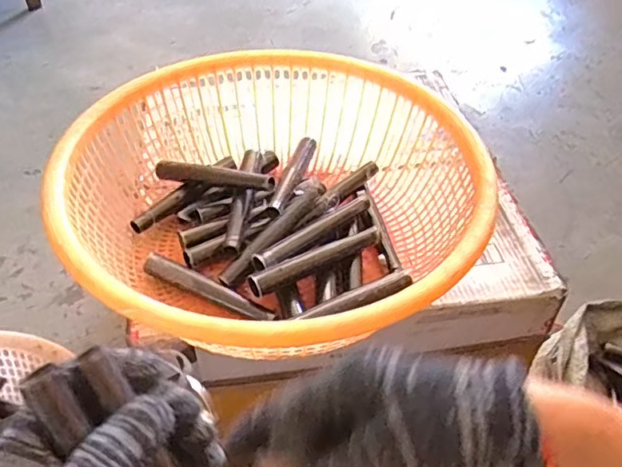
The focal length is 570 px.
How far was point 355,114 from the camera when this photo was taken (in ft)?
2.255

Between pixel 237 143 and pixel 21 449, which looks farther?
pixel 237 143

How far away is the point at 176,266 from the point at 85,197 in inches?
4.28

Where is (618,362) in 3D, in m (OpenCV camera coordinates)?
(0.455, 0.191, 0.850)

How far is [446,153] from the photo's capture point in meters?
0.616

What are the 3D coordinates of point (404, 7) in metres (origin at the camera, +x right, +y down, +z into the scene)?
(0.275, -0.660, 1.679)

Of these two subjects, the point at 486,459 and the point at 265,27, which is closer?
the point at 486,459

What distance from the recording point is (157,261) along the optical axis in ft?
1.883

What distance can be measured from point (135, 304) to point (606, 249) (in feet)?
2.928

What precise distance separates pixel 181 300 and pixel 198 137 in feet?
0.710

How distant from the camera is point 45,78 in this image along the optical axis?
1.355 meters

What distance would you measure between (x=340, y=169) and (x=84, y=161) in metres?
0.302

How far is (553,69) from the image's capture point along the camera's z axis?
1.432 meters

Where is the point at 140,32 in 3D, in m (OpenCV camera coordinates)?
(-0.447, -0.526, 1.503)

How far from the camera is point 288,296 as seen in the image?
1.848 ft

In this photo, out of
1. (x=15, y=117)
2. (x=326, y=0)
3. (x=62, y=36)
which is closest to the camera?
(x=15, y=117)

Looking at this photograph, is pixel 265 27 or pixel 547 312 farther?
pixel 265 27

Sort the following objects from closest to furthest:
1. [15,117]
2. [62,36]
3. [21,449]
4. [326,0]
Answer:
1. [21,449]
2. [15,117]
3. [62,36]
4. [326,0]

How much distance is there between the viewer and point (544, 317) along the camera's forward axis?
61.4 centimetres

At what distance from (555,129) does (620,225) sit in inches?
11.44

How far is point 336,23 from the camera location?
5.246ft

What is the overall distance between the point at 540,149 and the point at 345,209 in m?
0.768

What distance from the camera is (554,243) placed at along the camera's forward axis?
1.032 metres
